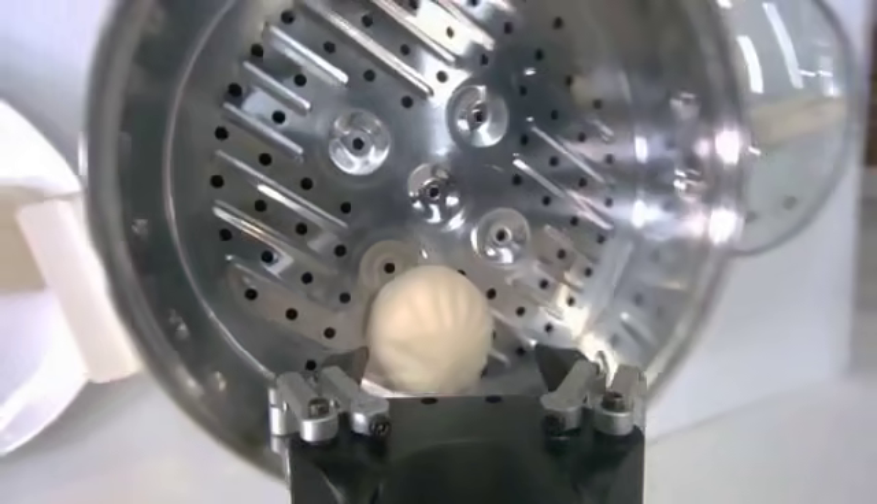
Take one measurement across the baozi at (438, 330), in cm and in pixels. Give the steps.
Physical size ≈ 7.5 cm
Endpoints: (366, 327), (492, 333)
Size in the image = √((492 - 366)² + (333 - 327)²) = 126 px
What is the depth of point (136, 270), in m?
0.178
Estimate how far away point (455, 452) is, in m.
0.137
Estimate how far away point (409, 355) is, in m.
0.242
